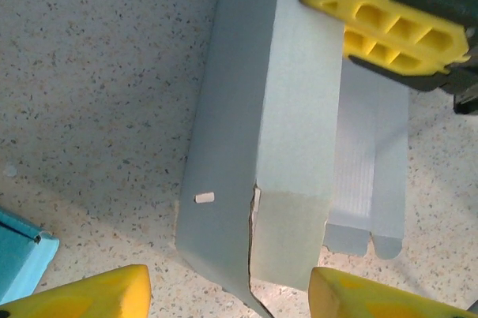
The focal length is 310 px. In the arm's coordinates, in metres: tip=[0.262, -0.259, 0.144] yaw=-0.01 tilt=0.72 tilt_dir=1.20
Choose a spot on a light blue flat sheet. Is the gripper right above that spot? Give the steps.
Light blue flat sheet: at (3, 252)
Where the gripper would land: (181, 255)
Gap right in the picture ≈ -0.098 m
Gap up in the picture ≈ 0.002 m
Picture right, in the arm's axes = (cos(yaw), sin(yaw)) = (cos(-0.01), sin(-0.01)) = (1.000, -0.010)
Picture up, in the arm's axes = (-sin(yaw), cos(yaw)) = (0.010, 1.000)
Move = gap right × picture right + gap up × picture up = -0.098 × (1.000, -0.010) + 0.002 × (0.010, 1.000) = (-0.098, 0.003) m
New position = tip + move = (0.262, -0.259) + (-0.098, 0.003) = (0.164, -0.256) m
Distance to move = √((-0.098)² + 0.003²) = 0.098 m
Lined up (within 0.02 m)? 0.098 ≥ 0.02, so no
